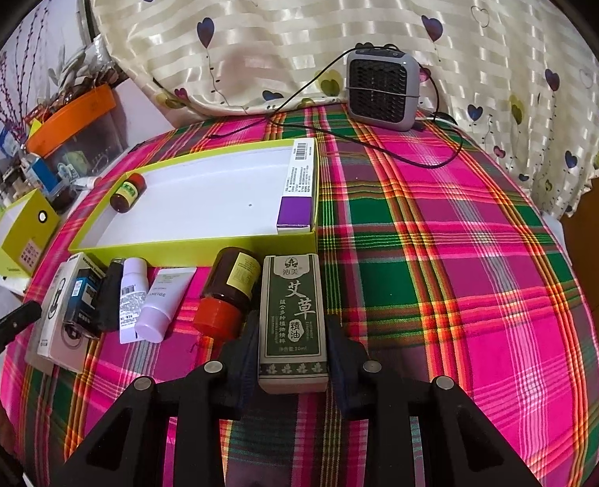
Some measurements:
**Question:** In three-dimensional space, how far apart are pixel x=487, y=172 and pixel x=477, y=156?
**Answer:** 47 millimetres.

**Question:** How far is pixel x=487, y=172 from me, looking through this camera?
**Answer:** 246 millimetres.

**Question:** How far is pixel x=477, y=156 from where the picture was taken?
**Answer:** 275 millimetres.

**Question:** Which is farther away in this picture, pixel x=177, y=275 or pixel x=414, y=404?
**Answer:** Pixel x=177, y=275.

